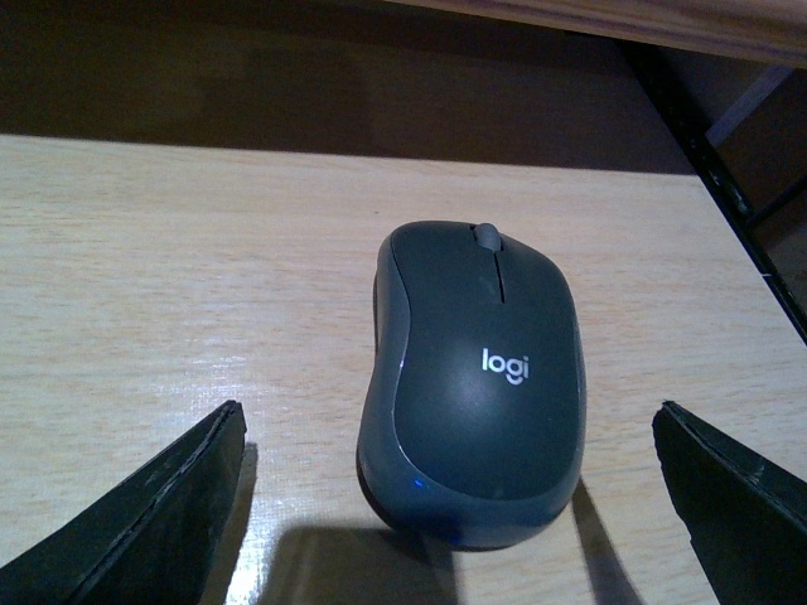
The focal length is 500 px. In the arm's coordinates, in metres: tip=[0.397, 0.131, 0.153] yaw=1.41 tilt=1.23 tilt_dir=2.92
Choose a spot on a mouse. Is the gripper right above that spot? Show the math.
Mouse: at (473, 380)
Spot straight below the gripper: (436, 432)
Error right in the picture ≈ 0.007 m
Error up in the picture ≈ 0.011 m
Picture right, in the arm's axes = (cos(yaw), sin(yaw)) = (cos(1.41), sin(1.41)) = (0.160, 0.987)
Picture up, in the arm's axes = (-sin(yaw), cos(yaw)) = (-0.987, 0.160)
Move = error right × picture right + error up × picture up = 0.007 × (0.160, 0.987) + 0.011 × (-0.987, 0.160) = (-0.010, 0.009) m
Goal = tip + move = (0.397, 0.131) + (-0.010, 0.009) = (0.387, 0.140) m
Distance to move = √((-0.010)² + 0.009²) = 0.013 m
Lined up (within 0.02 m)? 0.013 < 0.02, so yes
